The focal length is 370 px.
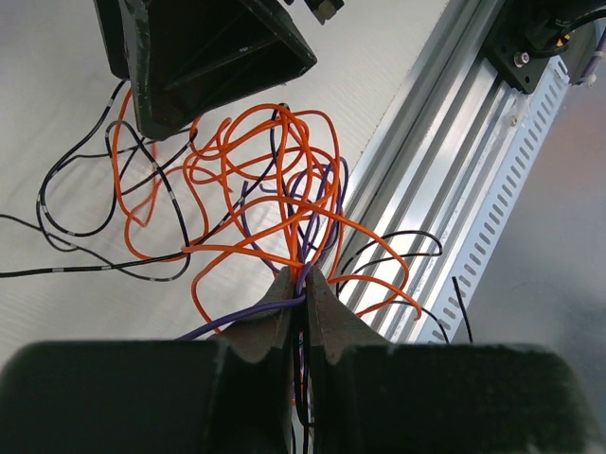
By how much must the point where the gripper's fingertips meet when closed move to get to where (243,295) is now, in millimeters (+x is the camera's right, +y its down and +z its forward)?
(-30, 23, 103)

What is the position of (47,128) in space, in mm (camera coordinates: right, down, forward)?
(-129, -58, 201)

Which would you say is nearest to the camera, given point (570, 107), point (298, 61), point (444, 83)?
point (298, 61)

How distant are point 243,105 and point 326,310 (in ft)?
0.598

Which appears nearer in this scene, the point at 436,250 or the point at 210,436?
the point at 210,436

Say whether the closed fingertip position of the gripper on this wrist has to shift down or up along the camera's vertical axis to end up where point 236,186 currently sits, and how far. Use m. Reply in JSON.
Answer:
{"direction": "up", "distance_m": 0.049}

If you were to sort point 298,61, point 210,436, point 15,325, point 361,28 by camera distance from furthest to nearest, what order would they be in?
1. point 361,28
2. point 15,325
3. point 298,61
4. point 210,436

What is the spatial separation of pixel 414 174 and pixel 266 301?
235mm

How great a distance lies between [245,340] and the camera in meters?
0.079

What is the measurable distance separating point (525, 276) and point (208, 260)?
0.328 m

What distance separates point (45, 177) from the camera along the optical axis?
0.202m

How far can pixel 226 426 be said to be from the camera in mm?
41

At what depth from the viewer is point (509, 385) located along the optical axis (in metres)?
0.031

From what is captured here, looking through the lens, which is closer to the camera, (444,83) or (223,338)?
(223,338)

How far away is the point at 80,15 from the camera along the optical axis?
202 millimetres

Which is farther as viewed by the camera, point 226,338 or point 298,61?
point 298,61

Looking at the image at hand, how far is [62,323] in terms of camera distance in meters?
0.210

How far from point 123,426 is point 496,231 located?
382mm

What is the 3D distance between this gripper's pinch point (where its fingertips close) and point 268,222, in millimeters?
109

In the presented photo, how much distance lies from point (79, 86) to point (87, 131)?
0.025m

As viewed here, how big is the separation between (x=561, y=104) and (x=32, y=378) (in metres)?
0.486

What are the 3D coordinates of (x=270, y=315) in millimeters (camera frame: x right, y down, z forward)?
(-5, 20, 95)

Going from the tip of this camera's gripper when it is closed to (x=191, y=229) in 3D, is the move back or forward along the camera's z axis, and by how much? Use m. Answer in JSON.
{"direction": "forward", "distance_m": 0.085}

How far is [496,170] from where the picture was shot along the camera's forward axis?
0.342 metres

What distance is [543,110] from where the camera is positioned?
1.188 feet

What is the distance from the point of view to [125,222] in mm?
219

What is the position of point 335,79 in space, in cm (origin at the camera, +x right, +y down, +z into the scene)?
(3.3, -11.4, 26.8)
